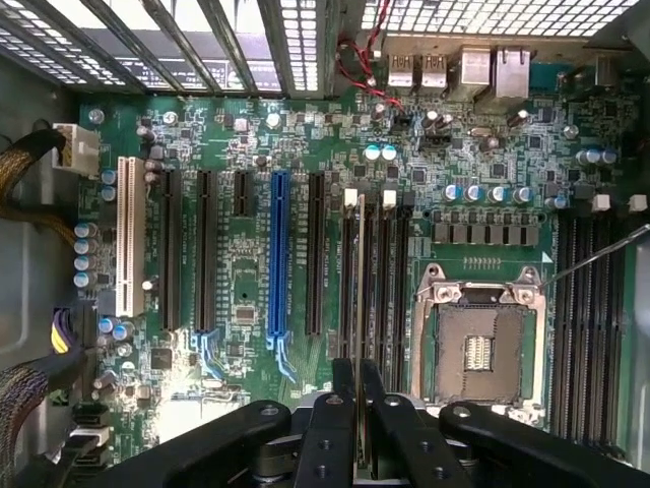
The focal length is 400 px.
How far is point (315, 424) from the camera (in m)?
0.09
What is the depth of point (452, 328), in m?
0.23
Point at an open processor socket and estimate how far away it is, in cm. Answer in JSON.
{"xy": [478, 351], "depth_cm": 23.0}
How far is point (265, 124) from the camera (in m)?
0.23
